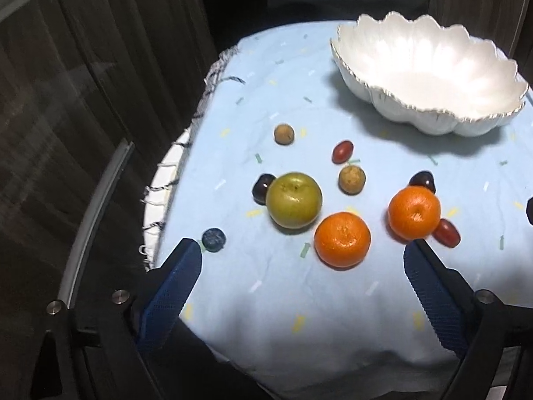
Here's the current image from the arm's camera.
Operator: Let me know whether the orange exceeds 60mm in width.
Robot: no
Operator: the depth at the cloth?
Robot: 331mm
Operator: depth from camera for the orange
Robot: 194mm
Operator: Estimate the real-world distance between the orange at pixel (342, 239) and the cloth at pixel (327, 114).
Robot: 182mm
